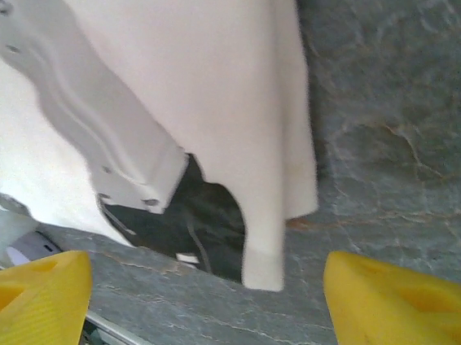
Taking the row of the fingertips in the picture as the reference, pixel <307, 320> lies below it.
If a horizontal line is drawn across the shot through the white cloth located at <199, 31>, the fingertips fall below it.
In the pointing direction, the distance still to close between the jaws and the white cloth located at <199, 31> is 0.7 in.
